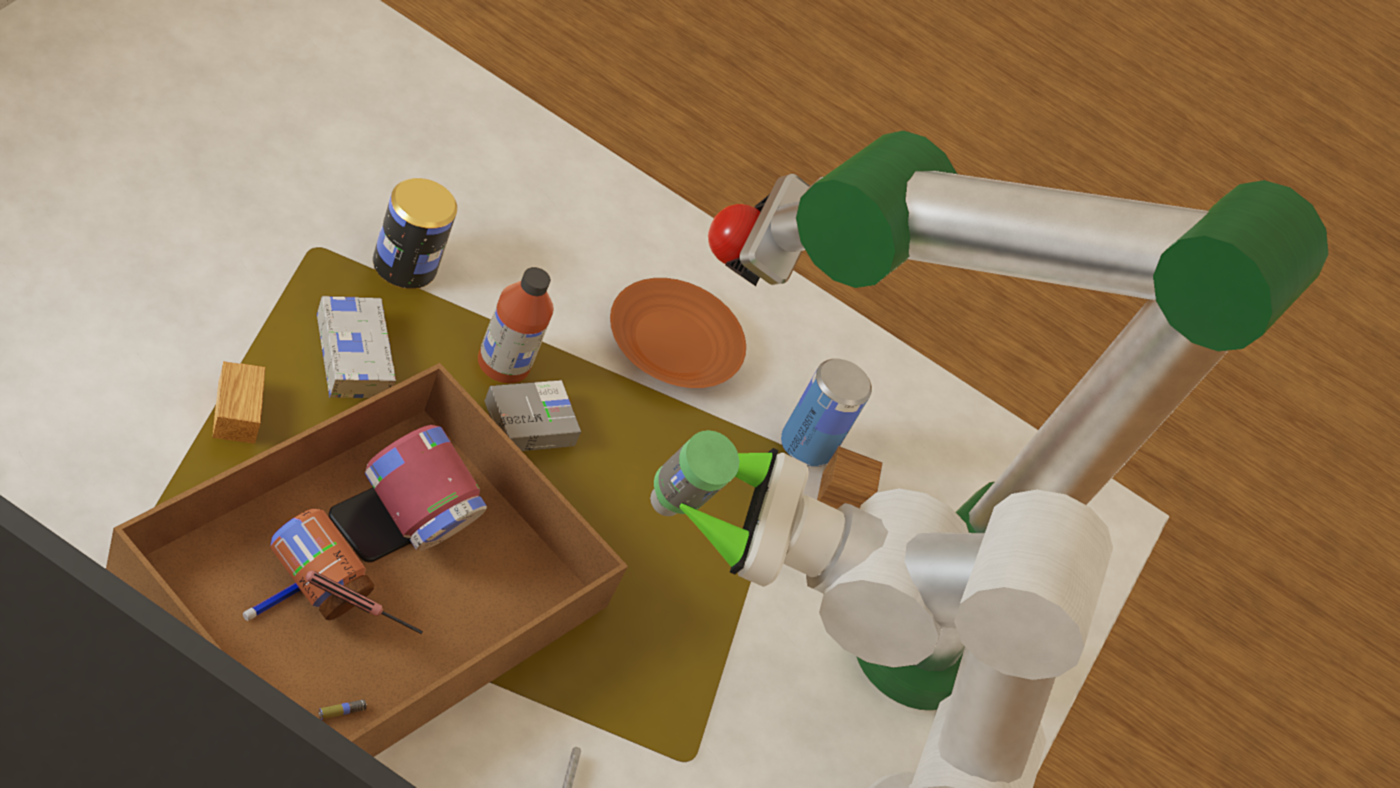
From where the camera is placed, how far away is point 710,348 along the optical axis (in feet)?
7.87

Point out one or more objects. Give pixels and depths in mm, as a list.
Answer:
- box (534, 414): 2218 mm
- cube (849, 479): 2270 mm

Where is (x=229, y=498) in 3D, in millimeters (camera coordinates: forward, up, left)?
(2024, -103, 462)

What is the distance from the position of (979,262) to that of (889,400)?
0.65m

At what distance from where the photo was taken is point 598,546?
6.828 ft

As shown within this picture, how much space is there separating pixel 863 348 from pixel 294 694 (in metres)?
0.86

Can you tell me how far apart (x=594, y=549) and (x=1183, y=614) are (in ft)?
5.34

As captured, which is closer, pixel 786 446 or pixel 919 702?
pixel 919 702

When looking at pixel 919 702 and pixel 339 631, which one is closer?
pixel 339 631

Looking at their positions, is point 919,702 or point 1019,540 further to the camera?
point 919,702

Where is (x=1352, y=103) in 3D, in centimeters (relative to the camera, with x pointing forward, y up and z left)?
(455.5, 64.2, -144.2)

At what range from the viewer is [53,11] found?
7.894 feet

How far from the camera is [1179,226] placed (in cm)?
171.7

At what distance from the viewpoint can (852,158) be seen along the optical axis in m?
1.86

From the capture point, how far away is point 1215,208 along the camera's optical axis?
172.3cm

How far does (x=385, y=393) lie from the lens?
210.8cm

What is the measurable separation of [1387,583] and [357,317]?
2156 mm

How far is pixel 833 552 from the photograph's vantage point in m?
1.81
